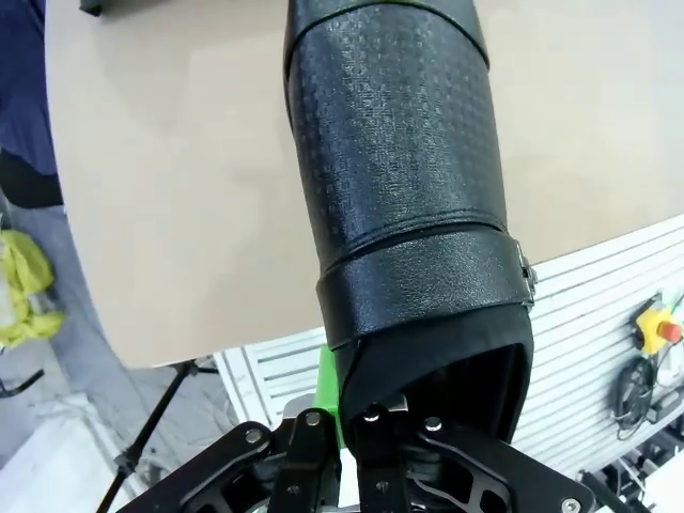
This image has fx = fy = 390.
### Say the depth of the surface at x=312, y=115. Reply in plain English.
The camera sees the surface at x=312, y=115 at a depth of 115 mm.

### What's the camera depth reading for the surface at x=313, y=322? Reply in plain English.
The image puts the surface at x=313, y=322 at a depth of 390 mm.

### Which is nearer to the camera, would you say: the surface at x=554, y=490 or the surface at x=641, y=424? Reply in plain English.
Comparing how far the surface at x=554, y=490 and the surface at x=641, y=424 are from the camera, the nearer is the surface at x=554, y=490.

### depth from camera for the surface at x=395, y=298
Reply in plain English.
The depth of the surface at x=395, y=298 is 100 mm.

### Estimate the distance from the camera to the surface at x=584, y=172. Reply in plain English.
Relative to the camera, the surface at x=584, y=172 sits at a depth of 397 mm.

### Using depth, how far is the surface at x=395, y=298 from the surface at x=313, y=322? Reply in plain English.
The surface at x=395, y=298 and the surface at x=313, y=322 sit about 298 mm from each other.

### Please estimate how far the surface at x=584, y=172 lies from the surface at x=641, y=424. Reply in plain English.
Between the surface at x=584, y=172 and the surface at x=641, y=424, the distance is 698 mm.

